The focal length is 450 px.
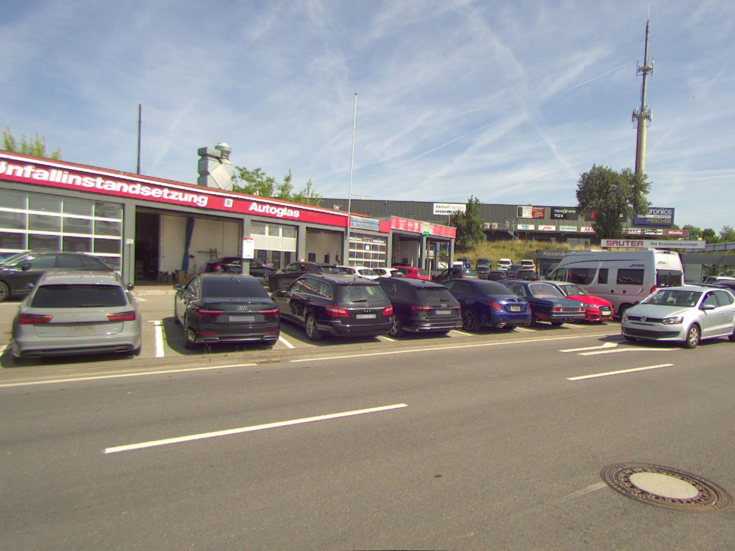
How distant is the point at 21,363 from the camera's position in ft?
24.0

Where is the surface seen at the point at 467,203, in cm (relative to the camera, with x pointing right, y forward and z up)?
(1644, 7323, 1132)

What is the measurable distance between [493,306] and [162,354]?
8209mm

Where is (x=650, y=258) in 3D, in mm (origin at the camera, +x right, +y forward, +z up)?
(10254, 15737, 606)

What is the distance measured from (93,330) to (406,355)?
17.4 ft

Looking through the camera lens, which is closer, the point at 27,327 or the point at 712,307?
the point at 27,327

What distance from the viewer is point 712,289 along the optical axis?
11.5 metres

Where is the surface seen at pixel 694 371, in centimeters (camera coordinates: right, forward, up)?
(546, 719, -154)

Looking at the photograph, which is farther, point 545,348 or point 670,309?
point 670,309

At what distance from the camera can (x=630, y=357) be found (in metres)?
8.45

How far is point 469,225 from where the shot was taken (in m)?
71.5

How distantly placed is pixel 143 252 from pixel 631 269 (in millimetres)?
26987

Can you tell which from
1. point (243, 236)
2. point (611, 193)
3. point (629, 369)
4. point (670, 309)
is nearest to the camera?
point (629, 369)

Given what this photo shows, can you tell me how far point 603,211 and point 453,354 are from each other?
63648 mm

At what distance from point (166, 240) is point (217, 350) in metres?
20.6

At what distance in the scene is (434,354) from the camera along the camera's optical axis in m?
8.52

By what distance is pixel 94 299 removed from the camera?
803cm

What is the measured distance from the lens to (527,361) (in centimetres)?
800

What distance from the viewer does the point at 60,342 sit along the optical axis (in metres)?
7.51

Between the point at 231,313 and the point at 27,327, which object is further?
the point at 231,313

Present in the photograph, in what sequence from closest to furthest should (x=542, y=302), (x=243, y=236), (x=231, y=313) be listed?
(x=231, y=313)
(x=542, y=302)
(x=243, y=236)

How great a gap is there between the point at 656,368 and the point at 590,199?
195ft

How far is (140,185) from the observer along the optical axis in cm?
1989
